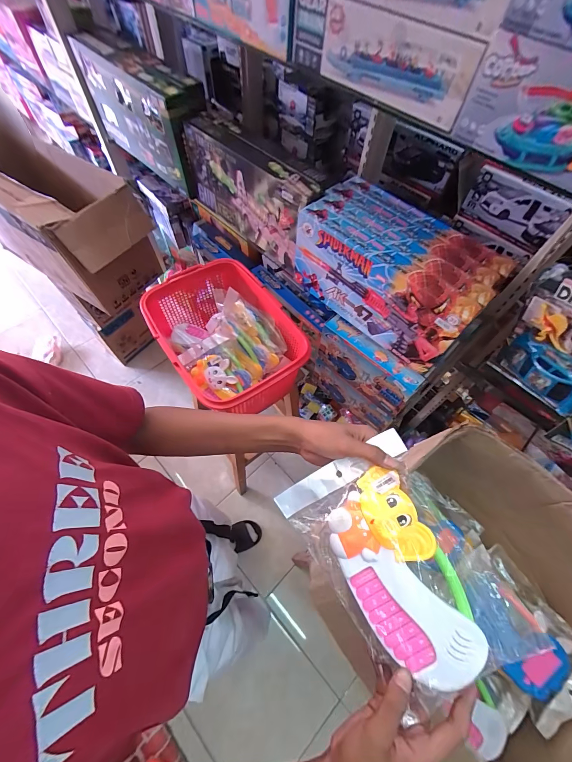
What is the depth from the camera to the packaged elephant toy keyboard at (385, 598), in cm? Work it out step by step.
Edges: (322, 466), (466, 687)
Actual size parallel to the image plane ≈ 28.6 cm
Size in the image = √((466 - 322)² + (687 - 466)²) = 264 px
Focal length ≈ 310 px
Distance from the camera = focal length · actual size / size in the image = 310 · 28.6 / 264 = 33.6 cm
